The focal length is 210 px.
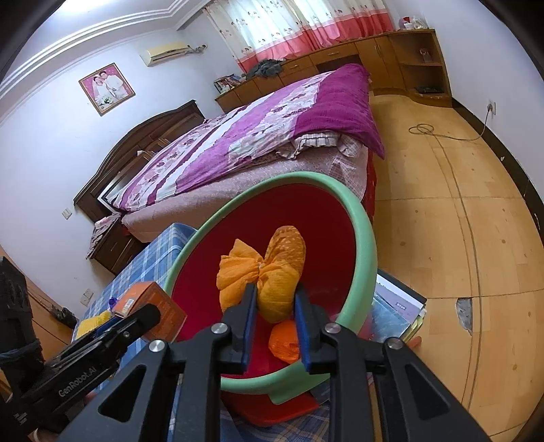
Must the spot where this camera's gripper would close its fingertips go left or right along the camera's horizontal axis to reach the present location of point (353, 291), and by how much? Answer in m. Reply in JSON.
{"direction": "right", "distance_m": 0.052}

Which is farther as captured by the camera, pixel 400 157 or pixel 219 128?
pixel 219 128

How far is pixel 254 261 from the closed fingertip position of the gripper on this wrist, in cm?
2.5

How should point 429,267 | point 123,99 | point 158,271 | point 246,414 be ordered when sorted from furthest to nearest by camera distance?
1. point 123,99
2. point 429,267
3. point 158,271
4. point 246,414

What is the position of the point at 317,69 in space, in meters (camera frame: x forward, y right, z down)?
(1.990, 0.563, -2.134)

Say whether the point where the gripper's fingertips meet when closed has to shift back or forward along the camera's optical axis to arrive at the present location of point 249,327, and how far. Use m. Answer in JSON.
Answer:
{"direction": "back", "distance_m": 0.048}

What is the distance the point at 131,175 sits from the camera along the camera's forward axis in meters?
1.759

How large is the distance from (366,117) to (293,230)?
53.9cm

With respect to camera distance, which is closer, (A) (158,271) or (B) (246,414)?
(B) (246,414)

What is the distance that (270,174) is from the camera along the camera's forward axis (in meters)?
0.605

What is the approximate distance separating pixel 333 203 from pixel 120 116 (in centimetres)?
268.6

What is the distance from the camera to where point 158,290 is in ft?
0.505

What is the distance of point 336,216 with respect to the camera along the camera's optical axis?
214mm

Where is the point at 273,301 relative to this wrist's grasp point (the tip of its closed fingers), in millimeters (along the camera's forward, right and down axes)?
(-19, -1, -1)

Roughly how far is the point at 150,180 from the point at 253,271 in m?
1.856

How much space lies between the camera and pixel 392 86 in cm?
165.5

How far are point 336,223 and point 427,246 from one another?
66.8 cm

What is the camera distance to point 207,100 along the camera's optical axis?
2699mm

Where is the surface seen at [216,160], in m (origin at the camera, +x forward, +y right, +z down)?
(0.768, -0.225, -0.299)

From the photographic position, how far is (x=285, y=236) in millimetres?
128

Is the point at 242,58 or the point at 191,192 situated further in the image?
the point at 242,58

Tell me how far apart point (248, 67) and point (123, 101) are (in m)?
1.899

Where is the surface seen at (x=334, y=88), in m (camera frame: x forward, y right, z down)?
(0.713, 0.265, -0.642)

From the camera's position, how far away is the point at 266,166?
0.628 metres

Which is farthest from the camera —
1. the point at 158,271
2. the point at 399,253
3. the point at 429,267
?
the point at 399,253

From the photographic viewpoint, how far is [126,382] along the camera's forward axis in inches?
1.73

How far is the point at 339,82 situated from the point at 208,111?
261.8 centimetres
